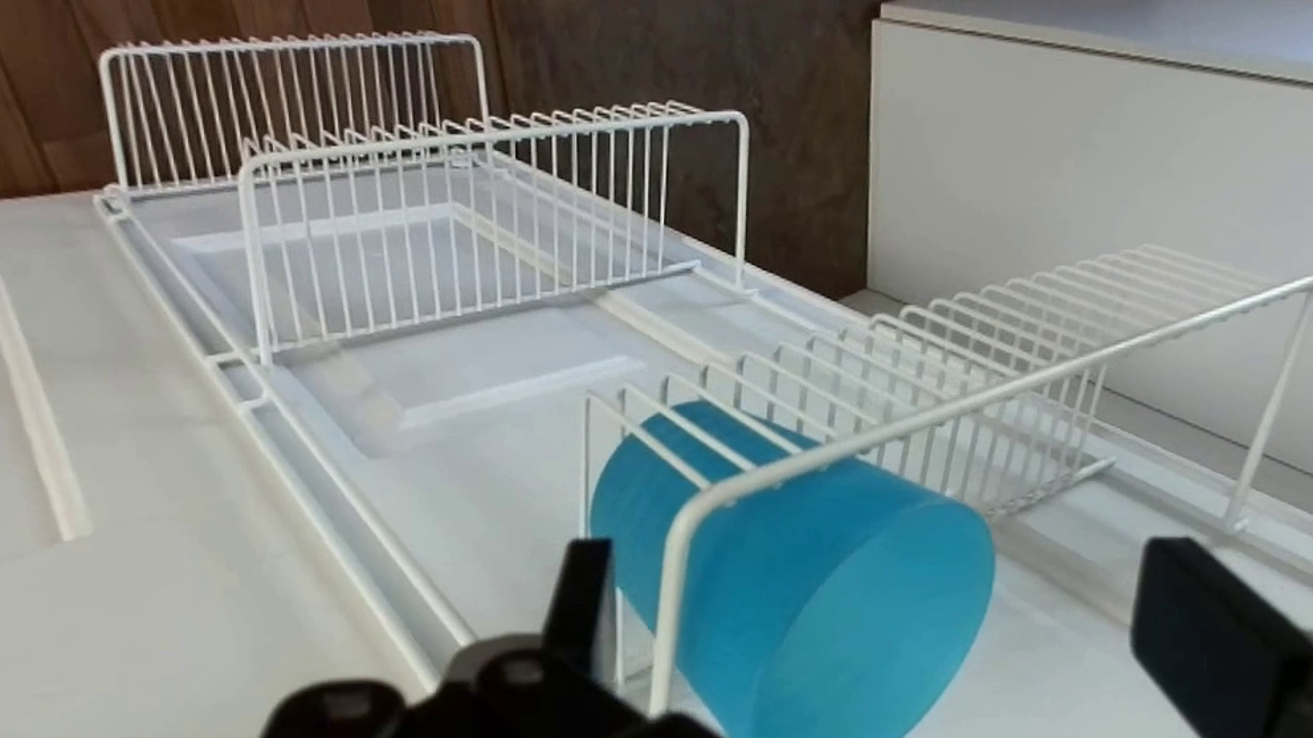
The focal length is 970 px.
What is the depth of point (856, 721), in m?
0.228
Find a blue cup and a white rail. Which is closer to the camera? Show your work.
Blue cup: at (840, 566), depth: about 19.7 cm
White rail: at (204, 96), depth: about 81.1 cm
Depths: 19.7 < 81.1
Closer: blue cup
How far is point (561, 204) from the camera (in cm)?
76.7
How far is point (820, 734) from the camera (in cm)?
22.0
